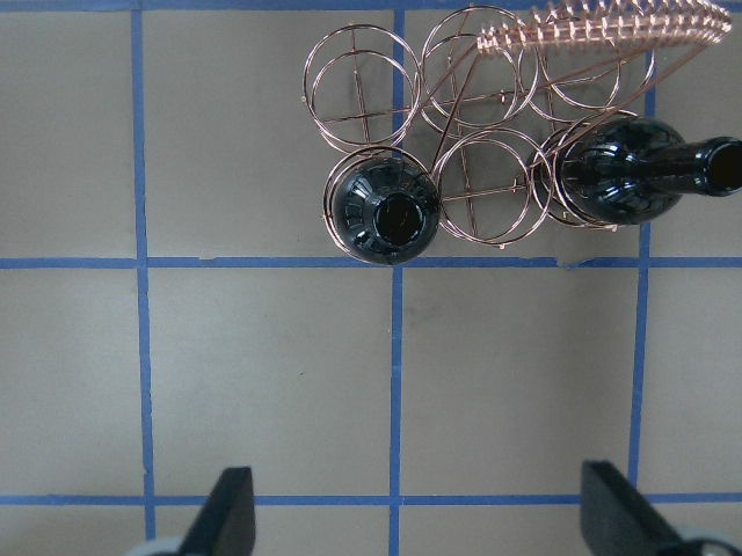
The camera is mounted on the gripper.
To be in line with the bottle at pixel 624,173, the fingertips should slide 14.4 cm right.
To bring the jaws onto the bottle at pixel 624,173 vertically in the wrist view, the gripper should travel 10.8 cm up.
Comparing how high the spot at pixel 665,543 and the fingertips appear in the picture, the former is lower.
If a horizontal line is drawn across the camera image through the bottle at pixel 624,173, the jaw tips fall below it.
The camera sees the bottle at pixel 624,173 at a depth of 33.5 cm.
